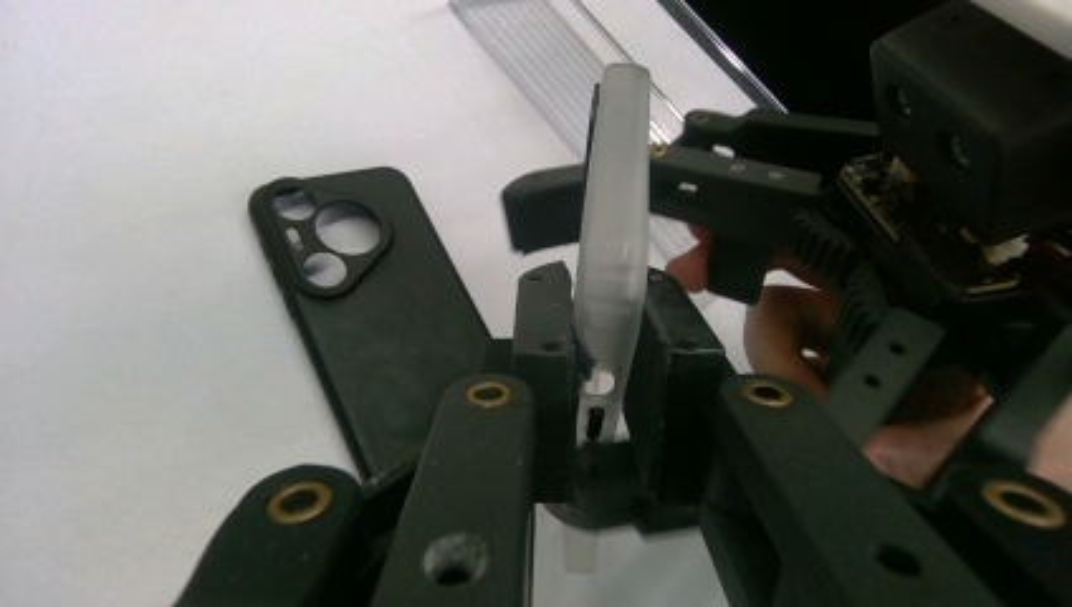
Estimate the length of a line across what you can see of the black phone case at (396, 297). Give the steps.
Physical size ≈ 7.5 cm
Edges: (303, 338), (457, 271)
Size in pixels = √((457 - 303)² + (338 - 271)²) = 168 px
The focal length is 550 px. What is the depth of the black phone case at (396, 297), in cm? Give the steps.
Distance = focal length × physical size / size in pixels = 550 × 7.5 / 168 = 24.6 cm
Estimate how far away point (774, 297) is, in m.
0.18
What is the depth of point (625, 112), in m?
0.10
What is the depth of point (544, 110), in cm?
36.3
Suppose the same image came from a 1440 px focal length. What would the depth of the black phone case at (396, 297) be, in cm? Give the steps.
Distance = focal length × physical size / size in pixels = 1440 × 7.5 / 168 = 64.3 cm
